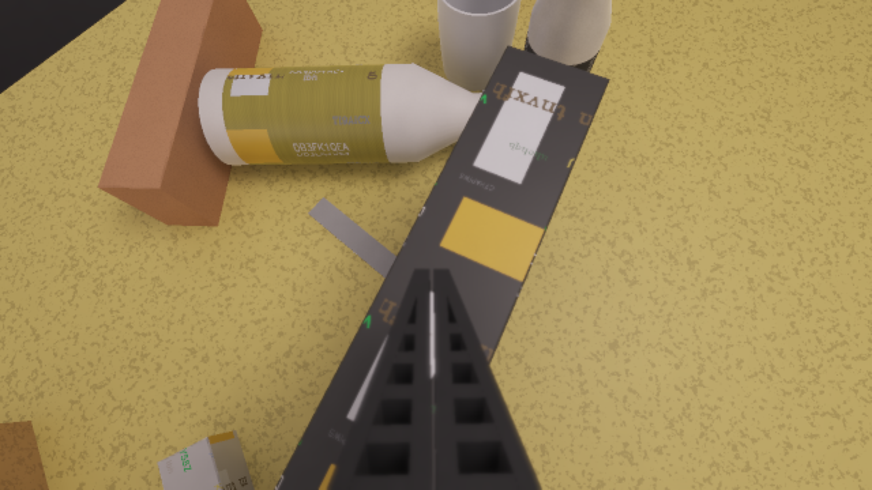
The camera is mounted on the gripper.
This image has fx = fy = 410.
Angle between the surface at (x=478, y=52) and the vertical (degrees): 2 deg
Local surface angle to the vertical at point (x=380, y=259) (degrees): 90 deg
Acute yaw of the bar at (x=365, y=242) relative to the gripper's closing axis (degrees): 41 deg
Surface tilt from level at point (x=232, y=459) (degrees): 90 deg
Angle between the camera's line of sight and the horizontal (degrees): 71 deg
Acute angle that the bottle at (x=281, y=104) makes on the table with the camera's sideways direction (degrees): 0 deg
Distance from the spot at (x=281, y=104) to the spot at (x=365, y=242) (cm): 10 cm
